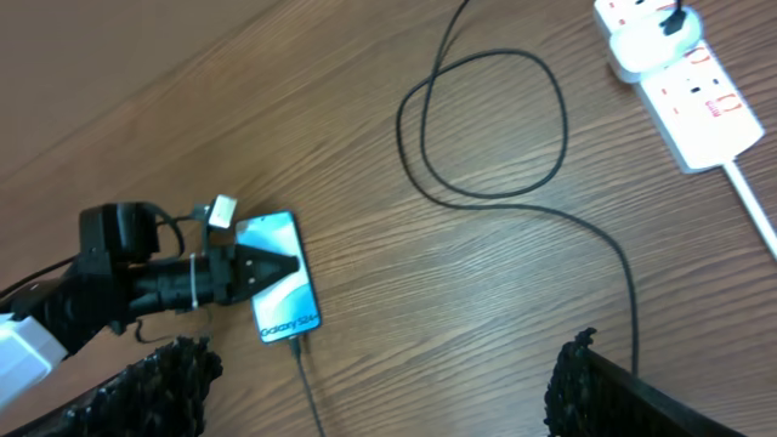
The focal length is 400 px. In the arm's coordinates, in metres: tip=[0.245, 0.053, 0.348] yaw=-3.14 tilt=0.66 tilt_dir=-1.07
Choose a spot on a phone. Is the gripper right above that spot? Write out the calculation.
Phone: at (287, 316)
Where the gripper would land: (501, 292)
Offset right in the image ≈ -0.260 m
Offset up in the image ≈ -0.037 m
Image right, in the arm's axes = (cos(yaw), sin(yaw)) = (cos(-3.14), sin(-3.14)) = (-1.000, -0.002)
Image up, in the arm's axes = (-sin(yaw), cos(yaw)) = (0.002, -1.000)
Move = offset right × image right + offset up × image up = -0.260 × (-1.000, -0.002) + (-0.037) × (0.002, -1.000) = (0.260, 0.038) m
Target = tip + move = (0.245, 0.053) + (0.260, 0.038) = (0.505, 0.091) m
Distance to move = √(0.260² + 0.038²) = 0.263 m
Lined up (within 0.02 m)? 0.263 ≥ 0.02, so no
